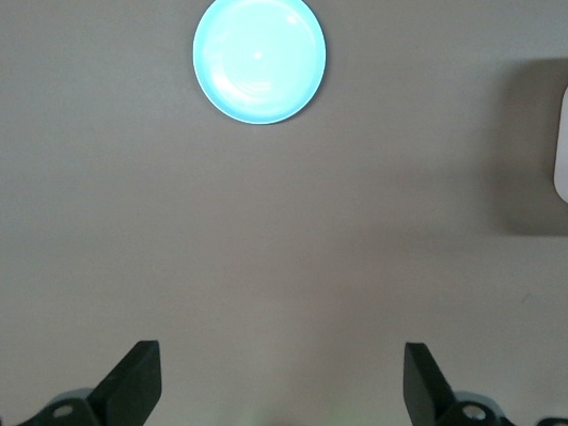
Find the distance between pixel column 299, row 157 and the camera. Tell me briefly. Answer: The camera is 614mm from pixel column 299, row 157.
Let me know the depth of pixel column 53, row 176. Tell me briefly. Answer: It's roughly 654mm from the lens.
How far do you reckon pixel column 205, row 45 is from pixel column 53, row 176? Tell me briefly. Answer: Close to 311mm.
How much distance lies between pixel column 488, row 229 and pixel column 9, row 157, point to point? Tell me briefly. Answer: They're about 741mm apart.
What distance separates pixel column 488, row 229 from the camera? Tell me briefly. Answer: About 611mm from the camera.
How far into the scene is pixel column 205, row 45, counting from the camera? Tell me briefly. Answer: Approximately 578mm.
